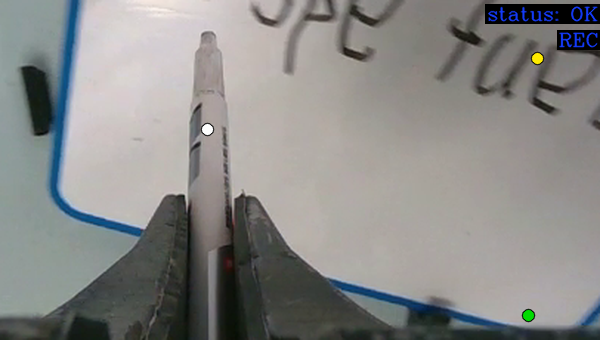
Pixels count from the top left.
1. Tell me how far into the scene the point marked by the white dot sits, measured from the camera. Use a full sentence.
The depth of the point marked by the white dot is 15.6 centimetres.
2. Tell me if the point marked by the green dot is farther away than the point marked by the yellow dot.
yes
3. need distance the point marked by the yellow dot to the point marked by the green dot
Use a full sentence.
As the crow flies, the point marked by the yellow dot to the point marked by the green dot is 15.5 centimetres.
